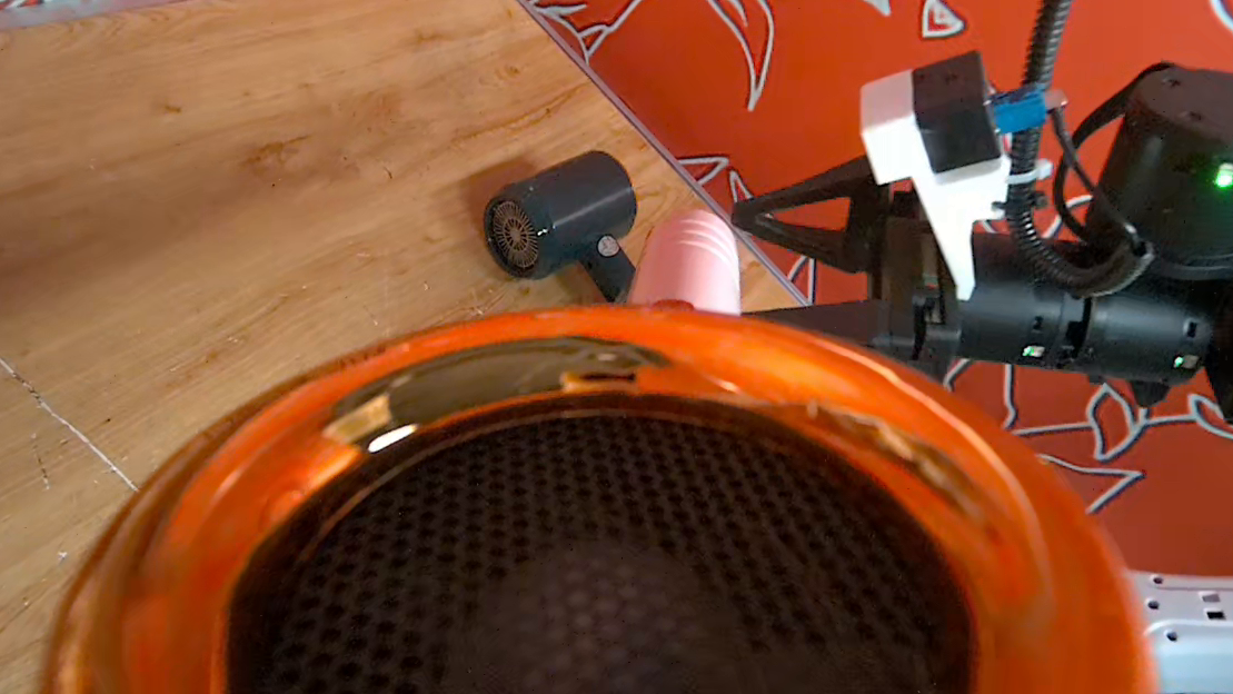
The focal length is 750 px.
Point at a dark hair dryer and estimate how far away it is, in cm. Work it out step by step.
Position in the image: (562, 210)
Endpoints: (482, 221), (631, 227)
Span in pixels = √((631 − 482)² + (227 − 221)²) = 149 px
True span ≈ 11.2 cm
Distance = focal length × true span ÷ span in pixels = 750 × 11.2 ÷ 149 = 56.4 cm
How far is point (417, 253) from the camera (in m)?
0.509
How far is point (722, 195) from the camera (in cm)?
79.8
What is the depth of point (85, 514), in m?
0.328
